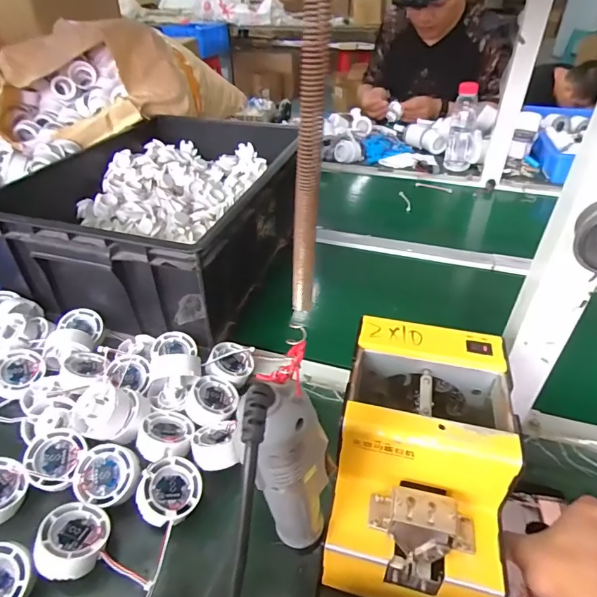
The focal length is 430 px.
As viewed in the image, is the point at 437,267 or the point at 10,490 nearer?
the point at 10,490

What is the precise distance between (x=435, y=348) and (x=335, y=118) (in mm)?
960

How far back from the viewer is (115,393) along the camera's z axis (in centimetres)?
45.1

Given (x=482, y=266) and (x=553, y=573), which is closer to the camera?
(x=553, y=573)

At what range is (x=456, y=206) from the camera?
1.13 meters

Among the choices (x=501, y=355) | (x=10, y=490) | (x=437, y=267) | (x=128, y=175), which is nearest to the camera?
(x=501, y=355)

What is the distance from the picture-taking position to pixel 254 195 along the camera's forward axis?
22.17 inches

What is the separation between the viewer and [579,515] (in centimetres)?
33.0

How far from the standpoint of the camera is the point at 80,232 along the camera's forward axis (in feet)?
1.61

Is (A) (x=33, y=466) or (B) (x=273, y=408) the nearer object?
(B) (x=273, y=408)

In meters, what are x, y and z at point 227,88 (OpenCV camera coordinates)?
(-0.198, -0.588, 1.176)

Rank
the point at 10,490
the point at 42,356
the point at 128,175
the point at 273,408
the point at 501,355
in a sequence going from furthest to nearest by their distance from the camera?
the point at 128,175 > the point at 42,356 > the point at 10,490 > the point at 501,355 > the point at 273,408

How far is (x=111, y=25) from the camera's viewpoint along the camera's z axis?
2.546ft

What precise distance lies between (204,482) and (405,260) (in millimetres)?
774

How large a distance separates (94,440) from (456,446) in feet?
1.13

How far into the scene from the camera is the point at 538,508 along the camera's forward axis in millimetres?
401

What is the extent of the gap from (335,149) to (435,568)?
967 mm

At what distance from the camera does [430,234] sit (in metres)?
1.24

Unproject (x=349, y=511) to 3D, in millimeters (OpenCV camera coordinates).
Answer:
(38, 159, 328)

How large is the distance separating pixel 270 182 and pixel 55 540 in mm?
470

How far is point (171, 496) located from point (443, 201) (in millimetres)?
1007

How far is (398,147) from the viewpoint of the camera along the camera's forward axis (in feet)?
3.66

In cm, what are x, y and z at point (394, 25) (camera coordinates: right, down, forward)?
(33.0, -94.5, 144.1)
